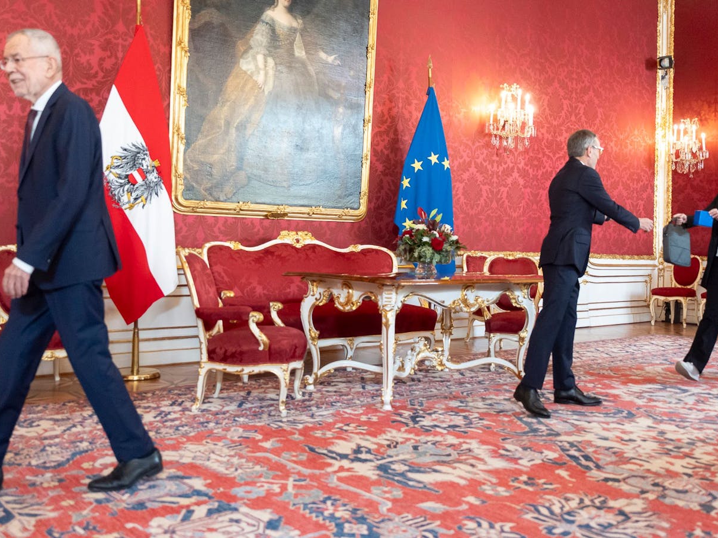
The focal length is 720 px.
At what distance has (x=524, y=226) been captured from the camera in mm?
8188

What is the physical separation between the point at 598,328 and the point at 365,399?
5264mm

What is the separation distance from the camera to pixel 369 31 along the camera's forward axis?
661 centimetres

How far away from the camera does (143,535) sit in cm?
222

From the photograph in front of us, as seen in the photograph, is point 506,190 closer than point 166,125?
No

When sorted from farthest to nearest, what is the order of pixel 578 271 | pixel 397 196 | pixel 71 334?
1. pixel 397 196
2. pixel 578 271
3. pixel 71 334

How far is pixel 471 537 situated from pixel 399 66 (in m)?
5.55

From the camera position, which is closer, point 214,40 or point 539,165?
point 214,40

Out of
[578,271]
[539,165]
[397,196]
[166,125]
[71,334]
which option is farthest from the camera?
[539,165]

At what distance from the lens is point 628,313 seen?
31.2 ft

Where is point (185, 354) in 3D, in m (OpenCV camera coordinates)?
(-1.39, 0.69, 5.89)

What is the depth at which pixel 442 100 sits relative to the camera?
737cm

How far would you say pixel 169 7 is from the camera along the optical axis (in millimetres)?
5643

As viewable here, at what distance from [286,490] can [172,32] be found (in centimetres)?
416

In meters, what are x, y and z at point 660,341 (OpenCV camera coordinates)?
(3.16, 0.76, 7.42)

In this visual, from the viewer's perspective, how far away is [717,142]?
30.4ft

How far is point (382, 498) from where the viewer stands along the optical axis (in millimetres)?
2554

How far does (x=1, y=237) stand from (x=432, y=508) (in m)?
3.87

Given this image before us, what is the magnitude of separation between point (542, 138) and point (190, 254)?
16.4 ft

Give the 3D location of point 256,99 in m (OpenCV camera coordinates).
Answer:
(-0.84, -1.40, 6.03)

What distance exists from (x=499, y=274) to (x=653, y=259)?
4859mm

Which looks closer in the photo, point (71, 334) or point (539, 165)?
point (71, 334)

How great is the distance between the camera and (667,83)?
9.77m
